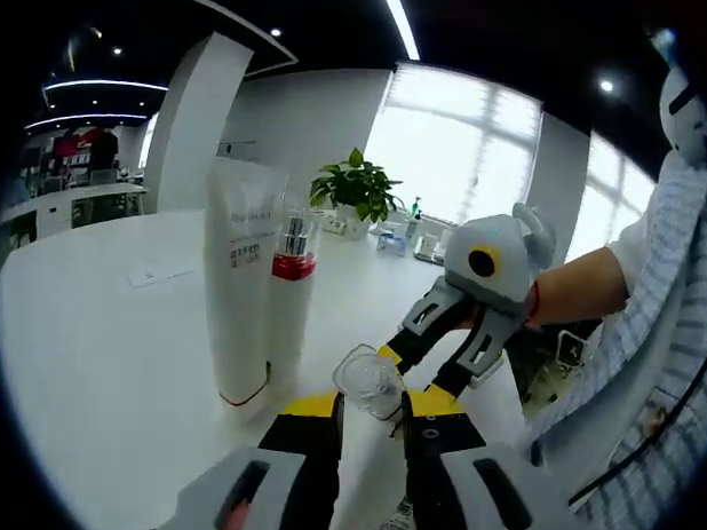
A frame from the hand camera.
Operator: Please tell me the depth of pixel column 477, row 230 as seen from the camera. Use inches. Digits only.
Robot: 6.1
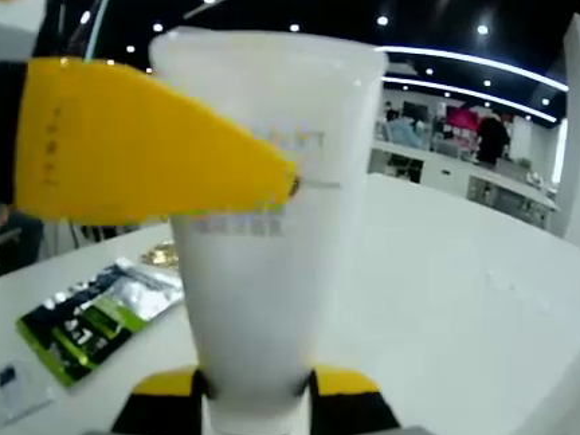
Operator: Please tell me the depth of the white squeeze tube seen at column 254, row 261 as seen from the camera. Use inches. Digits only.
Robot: 2.5
